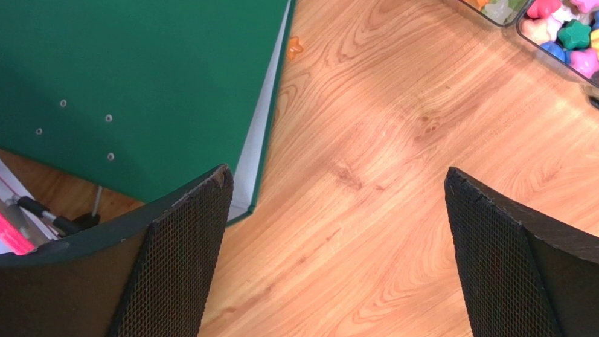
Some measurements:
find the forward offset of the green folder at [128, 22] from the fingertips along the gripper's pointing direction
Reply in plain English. The green folder at [128, 22] is 21.6 cm ahead.
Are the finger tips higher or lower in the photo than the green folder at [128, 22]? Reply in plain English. The finger tips are lower in the photo.
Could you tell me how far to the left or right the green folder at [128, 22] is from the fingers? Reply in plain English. My estimate is 19.3 cm to the left.
